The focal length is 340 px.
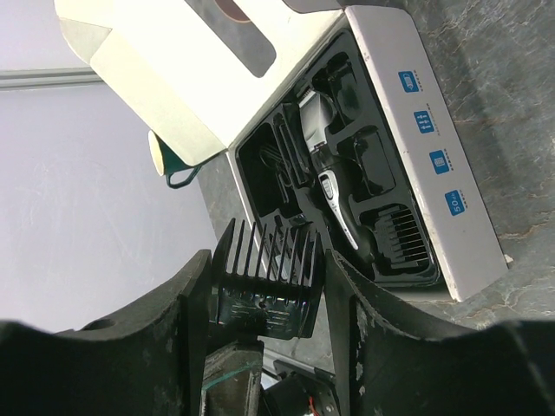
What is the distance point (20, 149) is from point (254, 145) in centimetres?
59.9

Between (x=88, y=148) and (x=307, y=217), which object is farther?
(x=88, y=148)

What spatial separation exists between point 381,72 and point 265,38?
0.386 feet

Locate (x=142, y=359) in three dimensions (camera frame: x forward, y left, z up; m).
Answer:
(0.058, 0.023, -0.026)

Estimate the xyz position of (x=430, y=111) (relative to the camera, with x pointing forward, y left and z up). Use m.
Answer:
(0.233, -0.107, 0.067)

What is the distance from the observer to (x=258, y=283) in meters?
0.143

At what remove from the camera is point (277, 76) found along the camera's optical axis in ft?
1.009

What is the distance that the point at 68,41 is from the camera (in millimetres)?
397

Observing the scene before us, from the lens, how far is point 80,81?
2.602 feet

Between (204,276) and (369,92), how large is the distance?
0.596 feet

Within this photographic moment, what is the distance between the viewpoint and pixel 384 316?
0.076 m

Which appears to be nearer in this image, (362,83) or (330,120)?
(362,83)

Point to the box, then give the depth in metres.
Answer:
(429, 147), 0.223 metres

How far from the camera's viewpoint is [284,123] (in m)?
0.340

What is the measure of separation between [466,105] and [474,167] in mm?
44

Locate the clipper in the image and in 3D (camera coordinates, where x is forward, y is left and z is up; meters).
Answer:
(335,186), at (0.300, -0.052, 0.019)

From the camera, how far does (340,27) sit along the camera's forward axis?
240 mm

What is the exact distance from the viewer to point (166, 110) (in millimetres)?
432

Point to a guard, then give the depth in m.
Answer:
(264, 290), 0.143 m

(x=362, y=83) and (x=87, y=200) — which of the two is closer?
(x=362, y=83)
